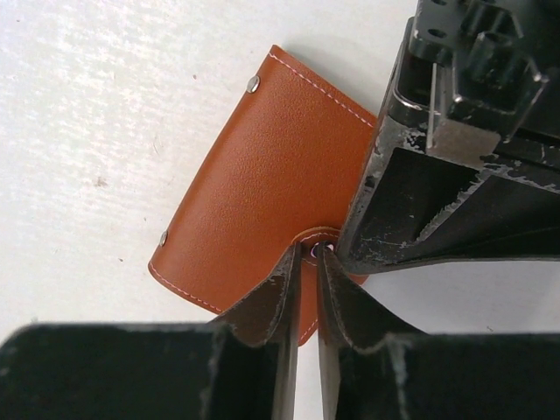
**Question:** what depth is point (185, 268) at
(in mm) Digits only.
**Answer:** 159

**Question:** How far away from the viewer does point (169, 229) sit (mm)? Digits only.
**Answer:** 160

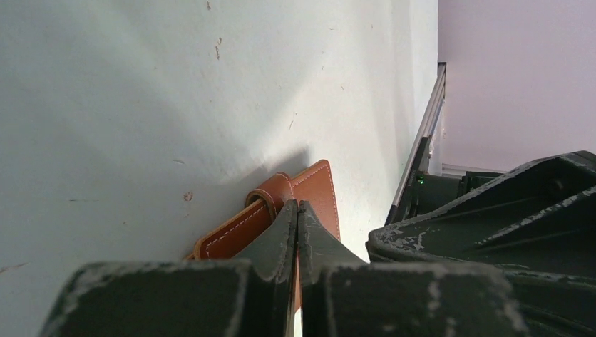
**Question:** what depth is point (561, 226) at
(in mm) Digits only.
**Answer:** 101

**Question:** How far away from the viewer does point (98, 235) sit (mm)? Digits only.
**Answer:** 90

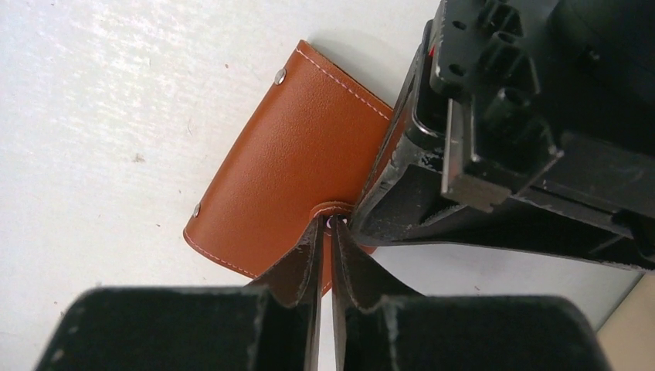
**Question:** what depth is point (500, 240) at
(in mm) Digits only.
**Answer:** 107

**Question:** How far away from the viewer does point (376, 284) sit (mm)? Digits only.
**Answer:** 77

